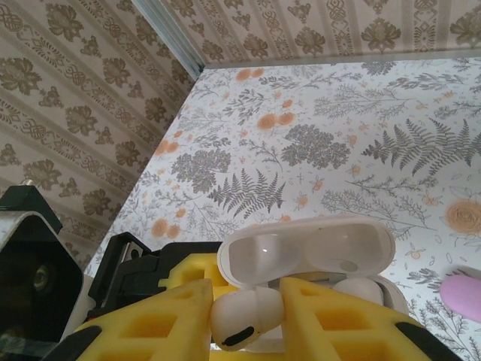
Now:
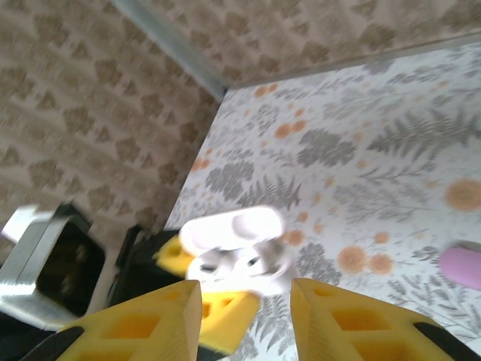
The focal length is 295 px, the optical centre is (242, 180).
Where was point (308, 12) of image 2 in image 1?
out of view
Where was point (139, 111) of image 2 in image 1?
[99, 76]
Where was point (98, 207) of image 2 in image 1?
[38, 184]
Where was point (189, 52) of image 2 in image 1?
[165, 16]
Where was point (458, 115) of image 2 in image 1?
[463, 130]
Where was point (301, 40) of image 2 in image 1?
[298, 24]
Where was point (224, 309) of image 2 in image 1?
out of view
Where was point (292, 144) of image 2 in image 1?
[277, 137]
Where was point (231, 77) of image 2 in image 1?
[210, 53]
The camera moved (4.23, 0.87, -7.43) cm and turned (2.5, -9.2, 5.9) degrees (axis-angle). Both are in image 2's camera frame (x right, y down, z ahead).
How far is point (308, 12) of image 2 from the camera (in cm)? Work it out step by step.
In image 1: out of view, so can't triangulate
Depth ≈ 58.9 cm
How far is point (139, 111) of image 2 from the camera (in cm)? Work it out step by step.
In image 1: (99, 76)
Lens distortion: small
Corrected for the turn = (99, 76) rotated by (-2.5, 9.2, -5.9) degrees = (147, 108)
Disparity in x = 147 - 139 = 8 px, too small to triangulate
Depth ≈ 78.6 cm
